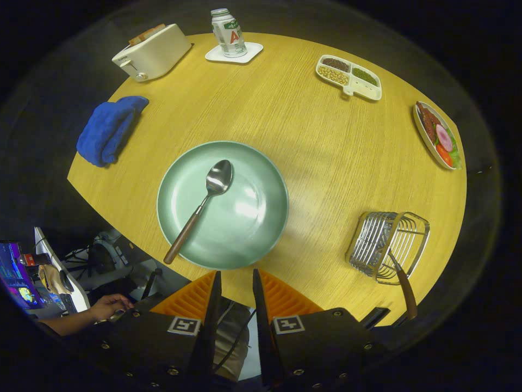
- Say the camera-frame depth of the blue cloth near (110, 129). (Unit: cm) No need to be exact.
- Approximately 23 centimeters.
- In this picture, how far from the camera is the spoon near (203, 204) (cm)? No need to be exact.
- The camera is 26 centimeters from the spoon near (203, 204).
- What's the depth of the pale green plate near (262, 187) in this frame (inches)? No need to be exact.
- The pale green plate near (262, 187) sits about 10 inches away.
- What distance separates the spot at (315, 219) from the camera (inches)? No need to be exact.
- I'd say 10 inches.
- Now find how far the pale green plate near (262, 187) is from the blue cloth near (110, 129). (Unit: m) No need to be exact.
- They're about 0.32 meters apart.
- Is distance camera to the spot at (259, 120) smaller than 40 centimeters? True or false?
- true
